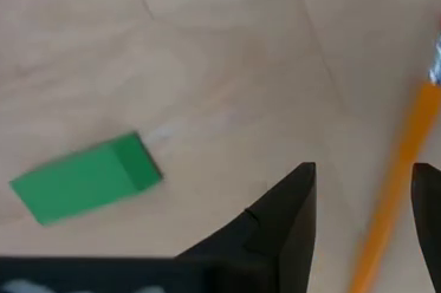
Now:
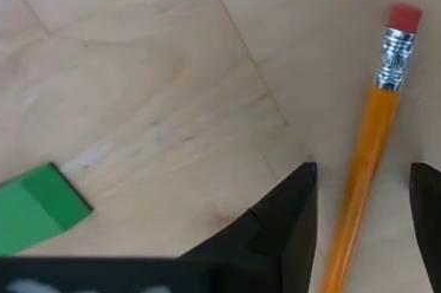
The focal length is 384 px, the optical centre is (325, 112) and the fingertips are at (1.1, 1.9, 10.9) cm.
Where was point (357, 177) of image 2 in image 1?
[401, 164]
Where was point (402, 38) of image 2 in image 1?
out of view
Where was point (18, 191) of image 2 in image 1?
[106, 154]
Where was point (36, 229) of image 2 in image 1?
[115, 189]
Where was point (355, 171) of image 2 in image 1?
[400, 158]
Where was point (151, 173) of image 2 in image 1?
[218, 147]
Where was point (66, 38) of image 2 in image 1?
[167, 23]
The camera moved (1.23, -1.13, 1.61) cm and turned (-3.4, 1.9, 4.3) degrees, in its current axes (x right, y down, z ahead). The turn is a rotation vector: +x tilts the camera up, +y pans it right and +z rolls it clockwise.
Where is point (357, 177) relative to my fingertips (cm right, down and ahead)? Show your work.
Match in image 1: (401, 164)
Lens distortion: small
With the camera's turn undone = (401, 164) rotated by (3.4, -1.9, -4.3) degrees = (390, 135)
Shift in y = 135 − 177 = -42 px
Pixels from centre = 135 − 112 = 23 px
Depth = (focal length × move down − pixels from centre × move ahead) ÷ shift = (384 × (-1.13) − 23 × 1.61) ÷ (-42) = (-433.92 − 37.03) ÷ (-42) = -470.95 ÷ (-42) = 11.2 cm
Right of the camera = (x − centre x) × depth ÷ focal length = (357 − 325) × 11.2 ÷ 384 = 0.9 cm
Down from the camera = (y − centre y) × depth ÷ focal length = (177 − 112) × 11.2 ÷ 384 = 1.9 cm
Offset = (right, down, depth) − fingertips = (0.9, 1.9, 11.2) − (1.1, 1.9, 10.9) = (-0.2, 0.0, 0.3) cm
Between the fingers? yes
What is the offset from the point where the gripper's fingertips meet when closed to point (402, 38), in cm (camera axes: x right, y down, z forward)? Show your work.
Match in image 1: out of view, so can't triangulate
Estimated depth ≈ 9.4 cm
Right of the camera = (x − centre x) × depth ÷ focal length = (402 − 325) × 9.4 ÷ 384 = 1.9 cm
Down from the camera = (y − centre y) × depth ÷ focal length = (38 − 112) × 9.4 ÷ 384 = -1.8 cm
Offset = (right, down, depth) − fingertips = (1.9, -1.8, 9.4) − (1.1, 1.9, 10.9) = (0.8, -3.7, -1.5) cm
Between the fingers? no
